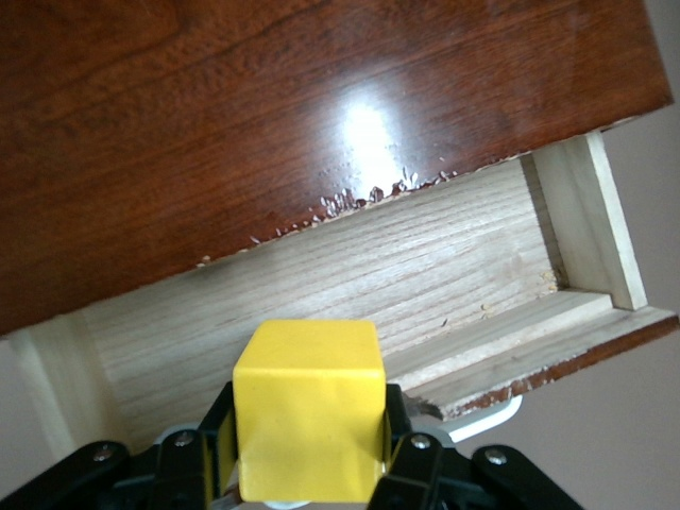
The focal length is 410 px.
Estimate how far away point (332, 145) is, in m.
0.18
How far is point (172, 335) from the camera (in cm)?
25.1
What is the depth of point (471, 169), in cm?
18.4
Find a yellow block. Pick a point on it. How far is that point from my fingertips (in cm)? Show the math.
Where the fingertips would meet: pixel (315, 406), depth ≈ 16.4 cm
Yellow block: pixel (308, 424), depth ≈ 13.5 cm
Ahead = object depth - fingertip depth = 13.5 - 16.4 = -2.9 cm
Right of the fingertips ≈ 0.0 cm
Down from the fingertips ≈ -0.5 cm
Total distance = sqrt(ahead^2 + right^2 + down^2) = sqrt((-2.9)^2 + 0.0^2 + (-0.5)^2) = 2.9 cm
